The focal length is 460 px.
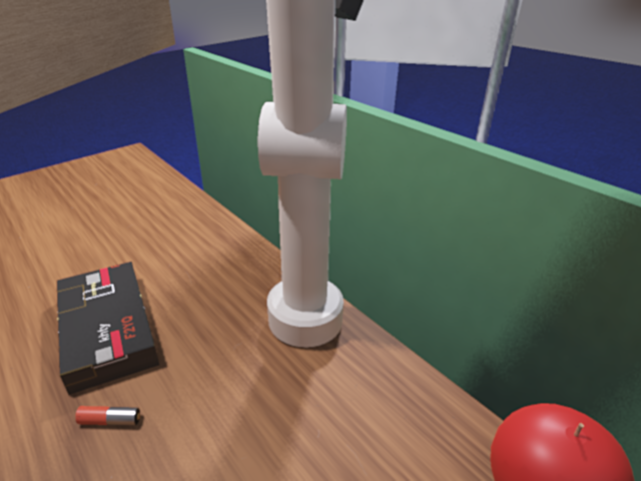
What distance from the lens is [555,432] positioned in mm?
303

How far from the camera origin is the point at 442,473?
1.162 ft

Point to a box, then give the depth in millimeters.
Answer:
[102, 328], 430 millimeters

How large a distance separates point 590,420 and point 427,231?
279 mm

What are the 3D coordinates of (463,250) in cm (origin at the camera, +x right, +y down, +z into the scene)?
(15.7, 1.1, 52.7)

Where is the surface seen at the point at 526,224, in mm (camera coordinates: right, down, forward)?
(195, -15, 458)

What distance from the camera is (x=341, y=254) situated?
0.713 meters

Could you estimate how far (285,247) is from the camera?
0.413 metres

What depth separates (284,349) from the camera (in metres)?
0.452

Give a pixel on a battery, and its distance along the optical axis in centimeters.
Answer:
(107, 415), 36.8 centimeters

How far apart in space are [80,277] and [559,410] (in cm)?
46.3

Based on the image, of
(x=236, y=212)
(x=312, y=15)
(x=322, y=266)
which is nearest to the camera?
(x=312, y=15)

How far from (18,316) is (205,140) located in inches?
21.95

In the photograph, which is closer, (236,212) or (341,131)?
(341,131)

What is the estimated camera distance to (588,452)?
29.2 centimetres

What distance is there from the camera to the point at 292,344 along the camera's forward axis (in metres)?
0.450

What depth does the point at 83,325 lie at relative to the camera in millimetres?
432

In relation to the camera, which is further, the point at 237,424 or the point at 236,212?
the point at 236,212

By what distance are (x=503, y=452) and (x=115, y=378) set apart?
32.3 cm
